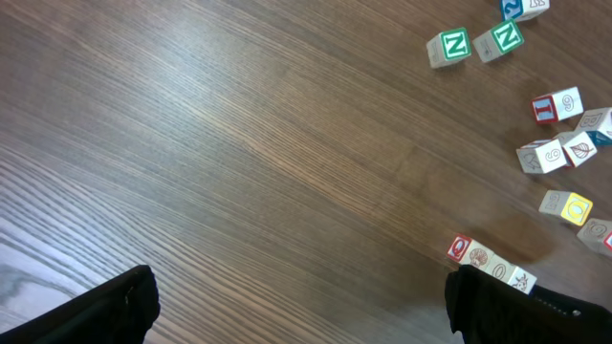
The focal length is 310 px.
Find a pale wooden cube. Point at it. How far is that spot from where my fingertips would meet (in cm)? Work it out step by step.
Where the fingertips would meet: at (303, 282), depth ≈ 9.5 cm
Pale wooden cube: at (540, 154), depth ≈ 33.3 cm
Forward = object depth - fingertip depth = 33.3 - 9.5 = 23.8 cm
Right of the fingertips ≈ 25.5 cm
Down from the fingertips ≈ -5.3 cm
Distance = √(forward² + right² + down²) = √(23.8² + 25.5² + (-5.3)²) = 35.3 cm
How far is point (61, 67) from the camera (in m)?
0.318
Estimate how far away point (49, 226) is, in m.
0.322
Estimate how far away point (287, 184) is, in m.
0.341
